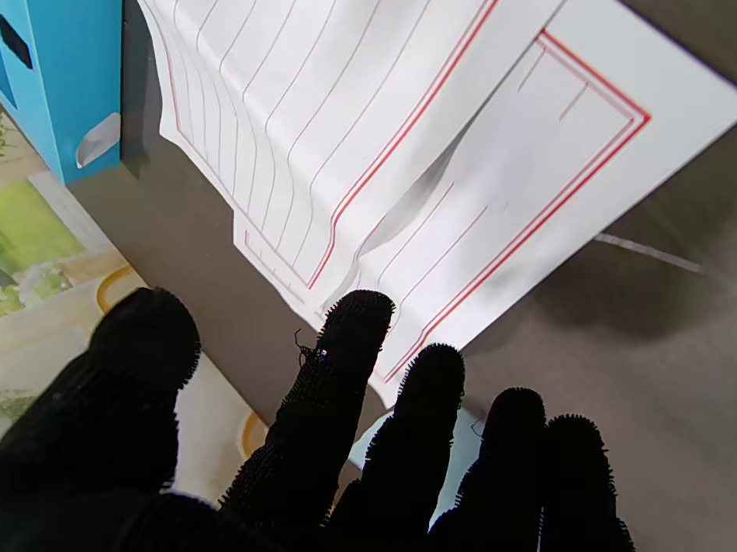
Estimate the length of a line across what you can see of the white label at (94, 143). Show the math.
True size ≈ 4.8 cm
Edge pixels: (75, 159), (120, 123)
Apparent size = √((120 − 75)² + (159 − 123)²) = 58 px
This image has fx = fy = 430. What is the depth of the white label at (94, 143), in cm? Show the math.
Distance = focal length × true size / apparent size = 430 × 4.8 / 58 = 35.6 cm
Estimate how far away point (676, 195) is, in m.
0.121
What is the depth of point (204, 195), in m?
0.331
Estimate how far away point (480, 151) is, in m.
0.154
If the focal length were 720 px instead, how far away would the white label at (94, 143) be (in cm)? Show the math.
Distance = focal length × true size / apparent size = 720 × 4.8 / 58 = 59.6 cm
